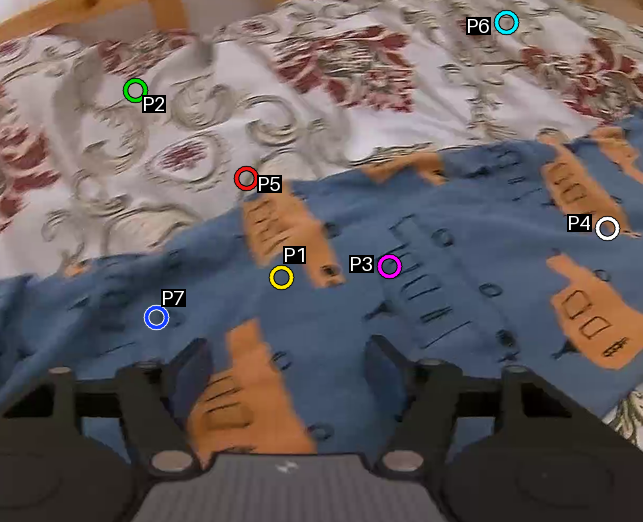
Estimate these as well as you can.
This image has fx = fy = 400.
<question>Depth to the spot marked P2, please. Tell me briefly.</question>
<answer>Close to 346 millimeters.</answer>
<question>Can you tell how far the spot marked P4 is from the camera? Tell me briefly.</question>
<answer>The spot marked P4 sits about 197 millimeters away.</answer>
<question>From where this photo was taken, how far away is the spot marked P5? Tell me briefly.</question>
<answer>260 millimeters from the camera.</answer>
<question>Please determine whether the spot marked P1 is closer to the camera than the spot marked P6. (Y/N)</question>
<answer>Y.</answer>
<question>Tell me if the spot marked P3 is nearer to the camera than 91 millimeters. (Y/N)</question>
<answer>N.</answer>
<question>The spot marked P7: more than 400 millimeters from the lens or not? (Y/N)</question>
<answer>N.</answer>
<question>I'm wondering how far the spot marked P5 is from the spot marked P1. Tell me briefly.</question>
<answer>My estimate is 97 millimeters.</answer>
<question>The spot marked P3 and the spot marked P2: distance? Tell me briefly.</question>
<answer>Around 327 millimeters, point to point.</answer>
